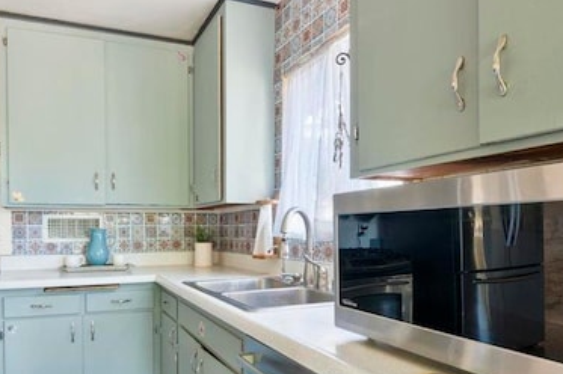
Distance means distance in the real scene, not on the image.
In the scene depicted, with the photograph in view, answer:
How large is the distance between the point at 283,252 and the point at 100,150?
1346 mm

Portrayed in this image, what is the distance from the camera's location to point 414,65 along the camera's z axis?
3.60 feet

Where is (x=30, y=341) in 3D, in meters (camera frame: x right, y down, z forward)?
(-1.36, 0.84, 1.97)

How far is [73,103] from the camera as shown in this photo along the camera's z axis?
2.46 m

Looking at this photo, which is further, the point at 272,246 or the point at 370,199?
the point at 272,246

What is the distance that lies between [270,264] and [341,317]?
1.32m

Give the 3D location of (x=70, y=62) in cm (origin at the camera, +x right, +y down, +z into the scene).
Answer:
(-132, -77, 247)

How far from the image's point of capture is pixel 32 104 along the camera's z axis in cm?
234

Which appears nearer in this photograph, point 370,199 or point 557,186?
point 557,186

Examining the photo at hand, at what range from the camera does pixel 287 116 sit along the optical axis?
2.31 metres

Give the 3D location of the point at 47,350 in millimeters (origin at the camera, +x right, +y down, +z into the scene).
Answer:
(-1288, 901, 2010)

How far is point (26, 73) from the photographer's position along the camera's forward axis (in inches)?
91.9

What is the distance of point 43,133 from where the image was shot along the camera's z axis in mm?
2363

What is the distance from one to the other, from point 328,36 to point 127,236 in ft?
6.03

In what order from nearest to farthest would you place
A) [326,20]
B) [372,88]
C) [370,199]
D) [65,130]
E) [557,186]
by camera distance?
[557,186]
[370,199]
[372,88]
[326,20]
[65,130]

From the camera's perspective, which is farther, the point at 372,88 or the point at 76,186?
the point at 76,186

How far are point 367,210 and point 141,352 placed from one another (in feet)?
6.15

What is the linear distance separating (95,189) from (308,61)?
148 cm

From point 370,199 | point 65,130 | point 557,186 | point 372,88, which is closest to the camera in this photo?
point 557,186

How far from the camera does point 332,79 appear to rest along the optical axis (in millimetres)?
1969

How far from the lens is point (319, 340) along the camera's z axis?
101 cm

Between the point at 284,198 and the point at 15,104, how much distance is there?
168 centimetres

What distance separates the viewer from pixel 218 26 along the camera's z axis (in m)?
2.45
